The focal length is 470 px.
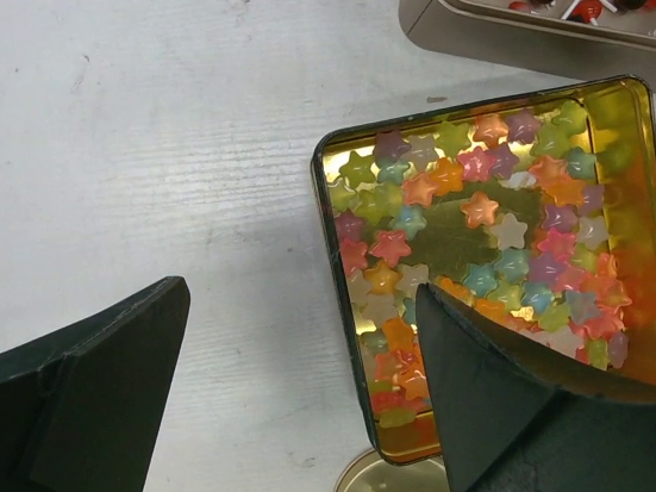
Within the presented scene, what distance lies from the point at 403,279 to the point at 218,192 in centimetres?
11.8

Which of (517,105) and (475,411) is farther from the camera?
(517,105)

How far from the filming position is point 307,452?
28.5 cm

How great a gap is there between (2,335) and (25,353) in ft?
0.74

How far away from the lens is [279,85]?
0.879 ft

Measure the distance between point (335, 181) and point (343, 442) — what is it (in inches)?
6.21

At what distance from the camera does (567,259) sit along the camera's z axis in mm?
279

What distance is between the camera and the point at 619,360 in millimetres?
286

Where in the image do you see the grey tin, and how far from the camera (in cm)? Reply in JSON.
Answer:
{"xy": [497, 41], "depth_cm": 24.5}

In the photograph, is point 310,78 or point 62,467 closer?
point 62,467

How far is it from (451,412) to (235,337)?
187 mm

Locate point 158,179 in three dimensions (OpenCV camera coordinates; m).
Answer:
(-0.097, -0.038, 0.266)

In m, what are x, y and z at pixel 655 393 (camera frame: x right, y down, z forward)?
(0.046, 0.021, 0.067)

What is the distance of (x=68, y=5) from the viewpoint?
253 mm

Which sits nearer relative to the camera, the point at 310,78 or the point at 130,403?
the point at 130,403

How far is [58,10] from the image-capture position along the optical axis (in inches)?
9.97

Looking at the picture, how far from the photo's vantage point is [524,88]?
0.28 meters

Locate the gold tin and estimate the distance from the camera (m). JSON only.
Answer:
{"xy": [650, 210], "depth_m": 0.246}

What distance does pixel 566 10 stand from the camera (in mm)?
270
